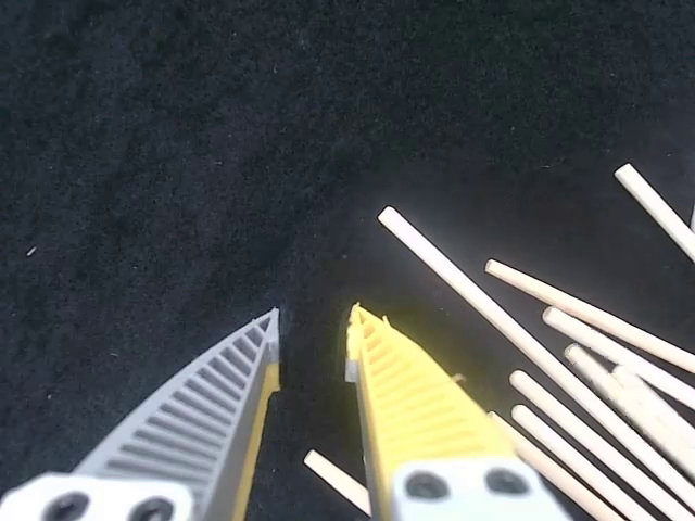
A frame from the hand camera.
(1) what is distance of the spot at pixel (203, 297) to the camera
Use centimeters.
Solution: approximately 15.7 cm
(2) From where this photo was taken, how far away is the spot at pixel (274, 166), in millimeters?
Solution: approximately 164 mm
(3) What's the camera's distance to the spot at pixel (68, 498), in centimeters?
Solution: approximately 6.9 cm
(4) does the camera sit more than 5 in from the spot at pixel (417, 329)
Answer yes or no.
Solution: yes
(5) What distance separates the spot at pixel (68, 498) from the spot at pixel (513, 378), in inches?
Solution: approximately 5.2 in
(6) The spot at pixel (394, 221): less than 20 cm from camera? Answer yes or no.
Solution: yes
